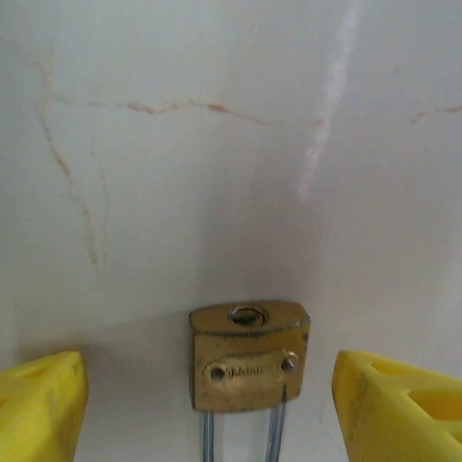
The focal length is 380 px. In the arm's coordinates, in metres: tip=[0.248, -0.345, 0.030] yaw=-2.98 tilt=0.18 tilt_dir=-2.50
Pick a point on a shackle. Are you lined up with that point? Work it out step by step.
Shackle: pixel (205, 438)
Going straight down, the gripper lands at: (209, 371)
Offset right in the image ≈ 0.000 m
Offset up in the image ≈ -0.032 m
Image right, in the arm's axes = (cos(yaw), sin(yaw)) = (cos(-2.98), sin(-2.98)) = (-0.987, -0.161)
Image up, in the arm's axes = (-sin(yaw), cos(yaw)) = (0.161, -0.987)
Move = offset right × image right + offset up × image up = 0.000 × (-0.987, -0.161) + (-0.032) × (0.161, -0.987) = (-0.005, 0.032) m
New position = tip + move = (0.248, -0.345) + (-0.005, 0.032) = (0.243, -0.313) m
Distance to move = √((-0.005)² + 0.032²) = 0.032 m
Lined up (within 0.02 m)? 0.032 ≥ 0.02, so no
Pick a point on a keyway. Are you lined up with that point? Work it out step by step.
Keyway: pixel (248, 314)
Going straight down, the gripper lands at: (209, 371)
Offset right in the image ≈ 0.011 m
Offset up in the image ≈ 0.012 m
Image right, in the arm's axes = (cos(yaw), sin(yaw)) = (cos(-2.98), sin(-2.98)) = (-0.987, -0.161)
Image up, in the arm's axes = (-sin(yaw), cos(yaw)) = (0.161, -0.987)
Move = offset right × image right + offset up × image up = 0.011 × (-0.987, -0.161) + 0.012 × (0.161, -0.987) = (-0.009, -0.014) m
New position = tip + move = (0.248, -0.345) + (-0.009, -0.014) = (0.239, -0.359) m
Distance to move = √((-0.009)² + (-0.014)²) = 0.017 m
Lined up (within 0.02 m)? 0.017 < 0.02, so yes
